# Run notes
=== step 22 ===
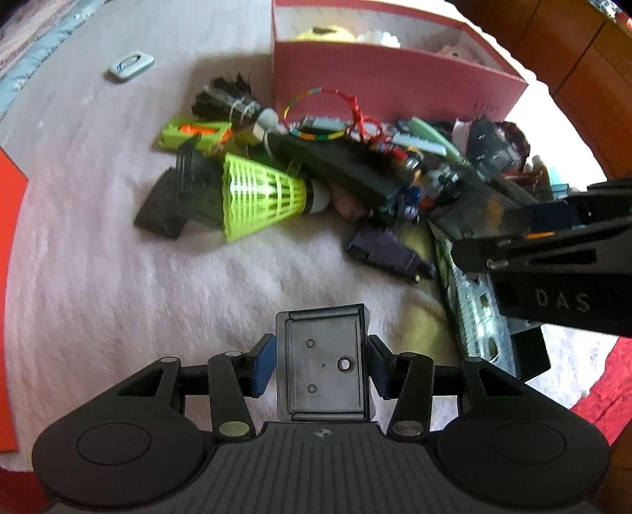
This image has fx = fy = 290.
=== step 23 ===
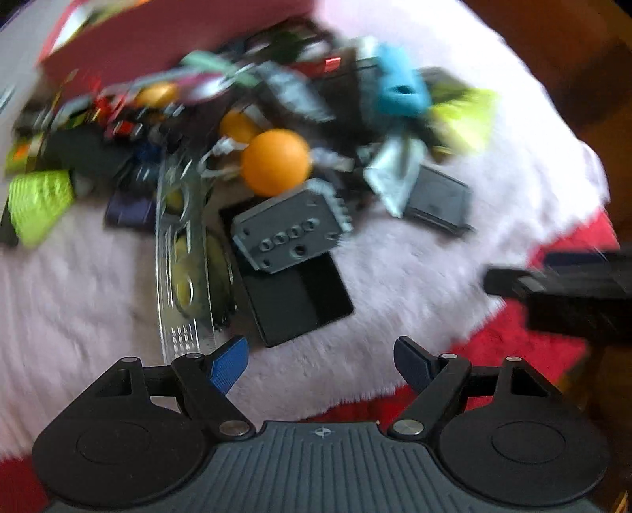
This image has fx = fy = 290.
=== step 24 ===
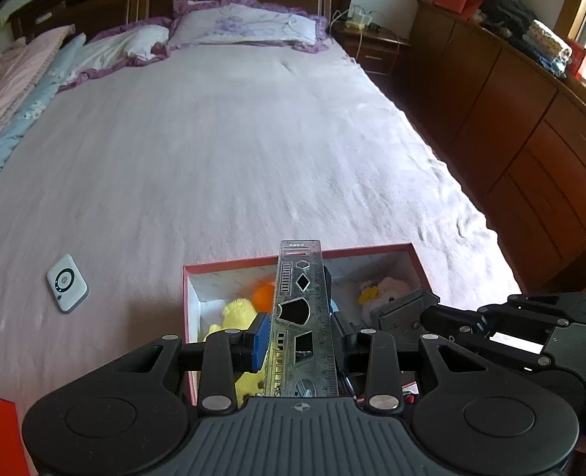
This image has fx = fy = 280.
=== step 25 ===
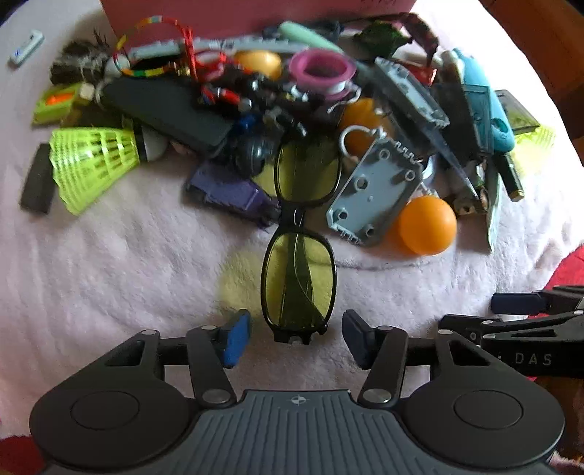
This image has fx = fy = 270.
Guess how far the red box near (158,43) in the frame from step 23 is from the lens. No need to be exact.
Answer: 166 millimeters
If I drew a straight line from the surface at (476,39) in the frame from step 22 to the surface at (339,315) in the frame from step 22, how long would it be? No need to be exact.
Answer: 420 millimeters
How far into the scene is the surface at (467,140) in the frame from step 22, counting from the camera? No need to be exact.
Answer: 247 millimeters
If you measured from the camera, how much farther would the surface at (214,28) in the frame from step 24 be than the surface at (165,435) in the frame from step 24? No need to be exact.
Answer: 958 millimeters
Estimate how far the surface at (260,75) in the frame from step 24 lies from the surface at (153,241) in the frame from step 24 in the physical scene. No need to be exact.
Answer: 669 millimeters
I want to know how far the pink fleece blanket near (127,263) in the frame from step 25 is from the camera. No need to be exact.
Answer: 158 millimeters
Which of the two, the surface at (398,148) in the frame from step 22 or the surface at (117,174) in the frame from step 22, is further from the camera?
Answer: the surface at (117,174) in the frame from step 22
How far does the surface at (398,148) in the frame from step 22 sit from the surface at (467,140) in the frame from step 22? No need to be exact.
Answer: 114 millimeters
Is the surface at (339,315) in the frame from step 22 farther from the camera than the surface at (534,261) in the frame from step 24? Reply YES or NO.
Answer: NO
